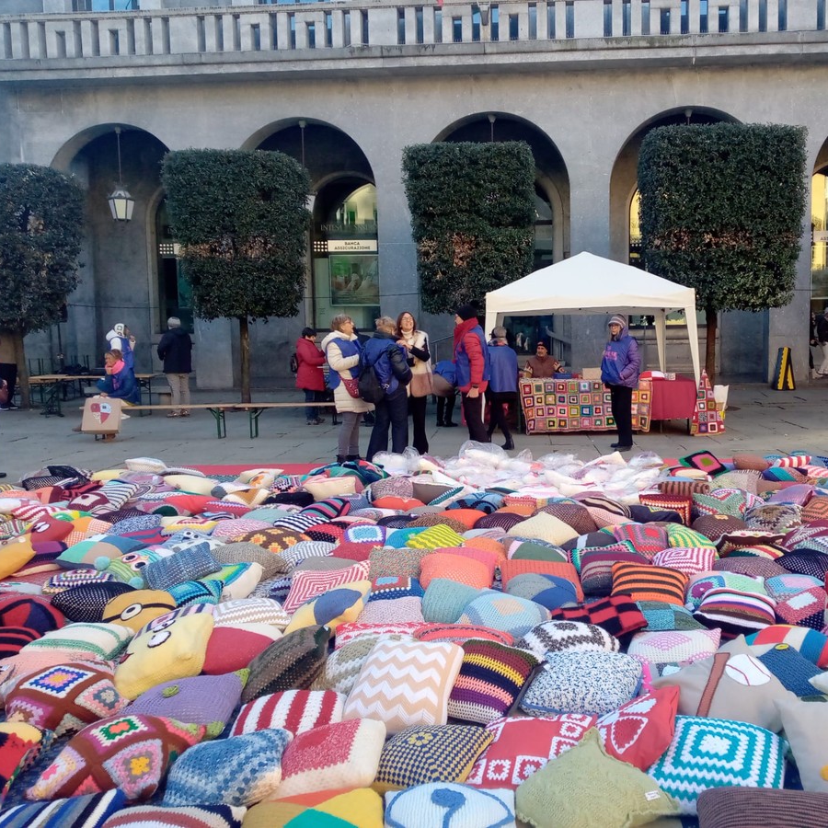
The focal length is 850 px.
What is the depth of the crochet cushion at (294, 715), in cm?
260.7
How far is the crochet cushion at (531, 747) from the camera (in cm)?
243.6
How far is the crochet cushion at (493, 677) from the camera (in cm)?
281.4
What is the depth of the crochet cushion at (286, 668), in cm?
287.3
